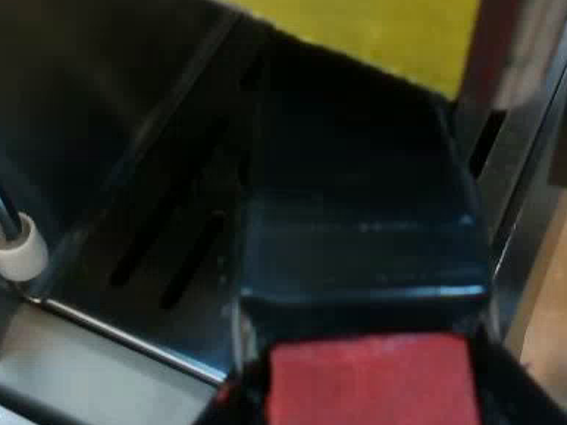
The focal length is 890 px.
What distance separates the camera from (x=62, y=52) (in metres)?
0.222

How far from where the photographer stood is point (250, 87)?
29.5cm

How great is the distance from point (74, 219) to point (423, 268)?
0.190 metres

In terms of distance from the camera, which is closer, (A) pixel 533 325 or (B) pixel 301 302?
(B) pixel 301 302

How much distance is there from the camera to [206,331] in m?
0.249

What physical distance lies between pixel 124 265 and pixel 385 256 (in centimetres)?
18.1

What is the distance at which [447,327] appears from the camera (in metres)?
0.089

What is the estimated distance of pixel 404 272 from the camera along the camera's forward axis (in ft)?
0.285

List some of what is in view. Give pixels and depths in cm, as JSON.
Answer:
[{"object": "espresso machine", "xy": [74, 83], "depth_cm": 23.3}, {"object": "handle", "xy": [362, 259], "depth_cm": 8.8}]

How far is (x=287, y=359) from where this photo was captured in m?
0.087

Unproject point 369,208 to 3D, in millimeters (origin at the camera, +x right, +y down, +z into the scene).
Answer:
(9, 0, 92)

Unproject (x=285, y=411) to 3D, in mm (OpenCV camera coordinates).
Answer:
(0, 19, 85)

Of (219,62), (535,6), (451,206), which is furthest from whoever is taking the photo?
(219,62)

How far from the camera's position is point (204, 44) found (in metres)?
0.300

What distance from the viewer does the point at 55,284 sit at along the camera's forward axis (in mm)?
256

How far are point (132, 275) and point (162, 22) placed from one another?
75 mm

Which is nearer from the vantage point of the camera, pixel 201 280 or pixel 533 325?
pixel 201 280
